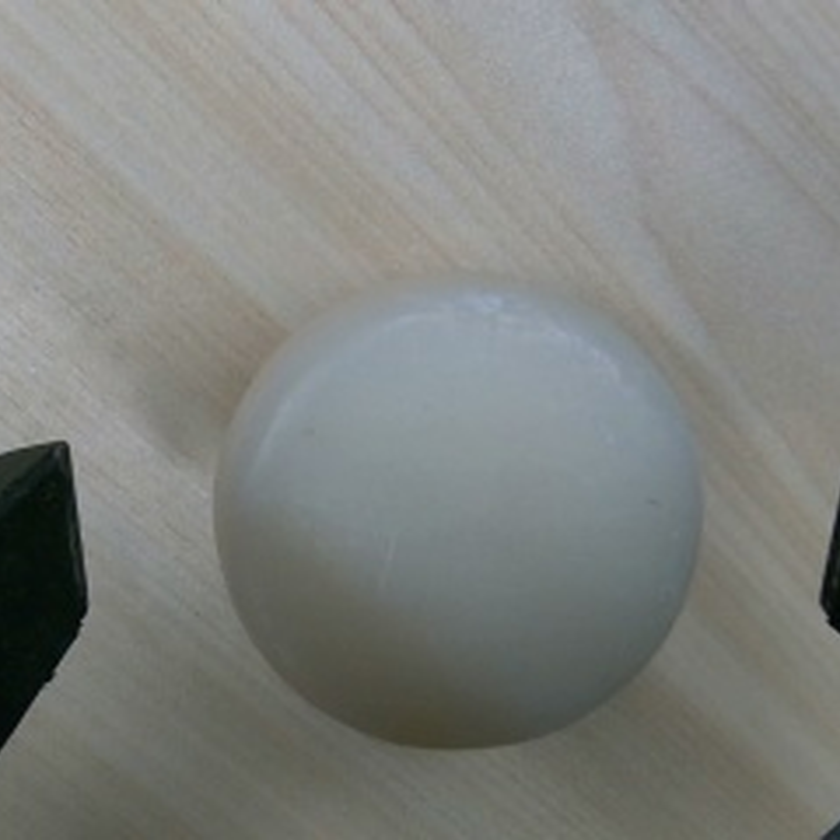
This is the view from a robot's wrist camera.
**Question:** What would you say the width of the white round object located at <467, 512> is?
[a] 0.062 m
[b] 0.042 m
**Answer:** [a]

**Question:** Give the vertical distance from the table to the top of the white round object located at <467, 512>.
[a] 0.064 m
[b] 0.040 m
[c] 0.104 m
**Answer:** [b]

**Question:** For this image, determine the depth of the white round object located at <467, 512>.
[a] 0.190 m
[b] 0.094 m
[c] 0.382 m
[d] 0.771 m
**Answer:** [b]

